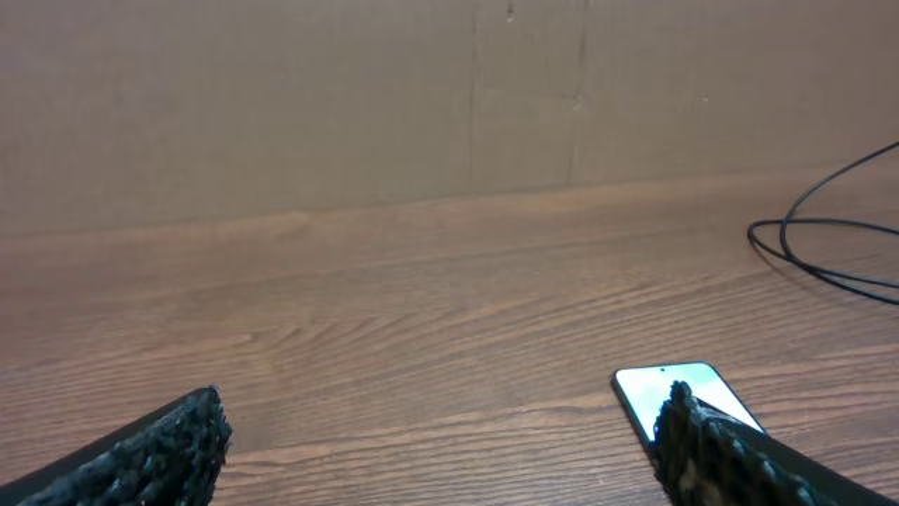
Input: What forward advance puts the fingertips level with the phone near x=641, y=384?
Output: Roughly 174 mm.
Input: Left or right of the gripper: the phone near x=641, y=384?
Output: I'm going with right.
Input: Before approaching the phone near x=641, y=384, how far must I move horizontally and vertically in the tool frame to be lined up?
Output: It's 134 mm right and 149 mm down in the gripper's frame.
